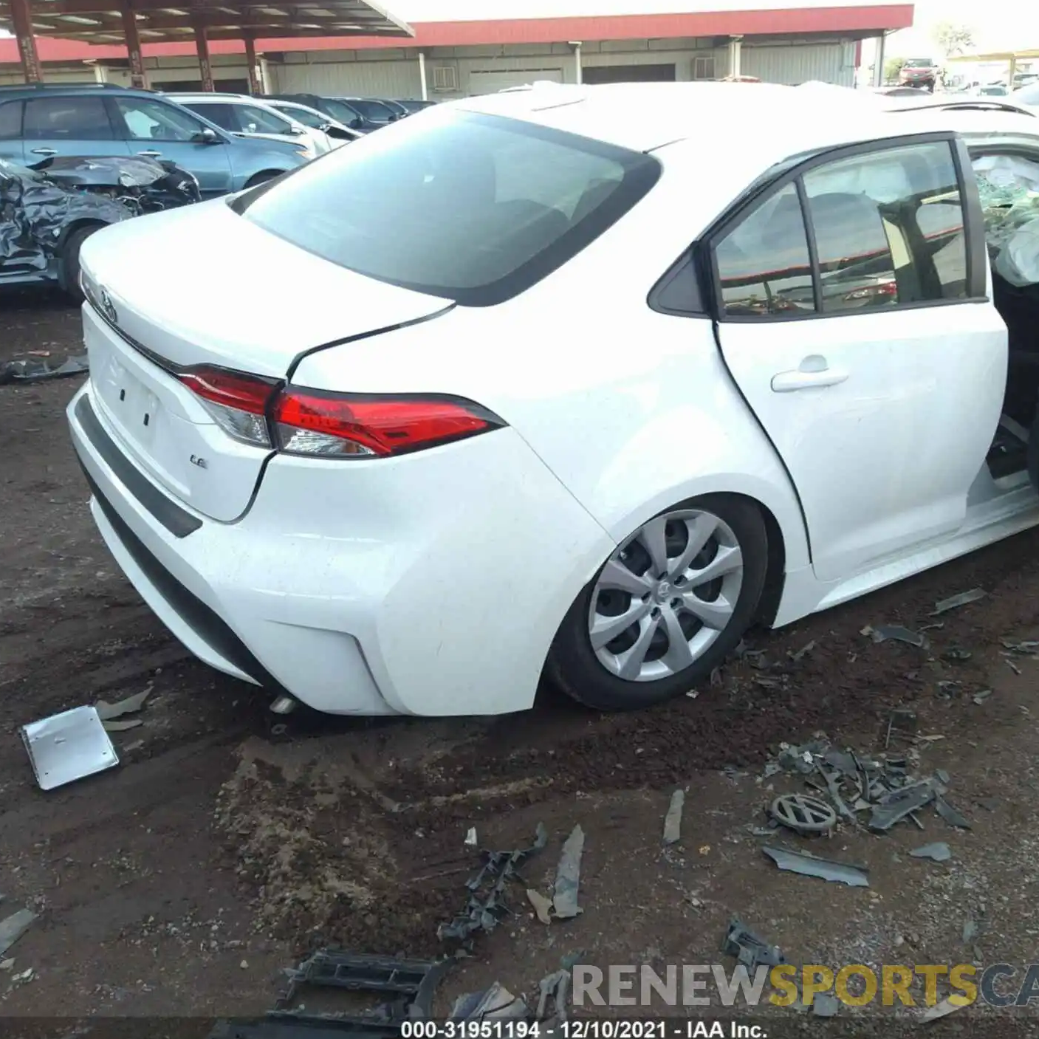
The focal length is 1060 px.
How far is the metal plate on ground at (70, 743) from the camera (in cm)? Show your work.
Edge pixels: (31, 763), (108, 735)
Real size: about 23.0 cm
Size in the image = sqrt((108 - 31)^2 + (763 - 735)^2) = 82 px
Depth = focal length * real size / size in the image = 1060 * 23.0 / 82 = 297.3 cm
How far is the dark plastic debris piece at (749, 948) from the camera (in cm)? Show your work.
Edge pixels: (728, 926), (783, 963)
Real size: about 14.5 cm
Size in the image = sqrt((783 - 728)^2 + (963 - 926)^2) = 66 px
Depth = focal length * real size / size in the image = 1060 * 14.5 / 66 = 232.9 cm
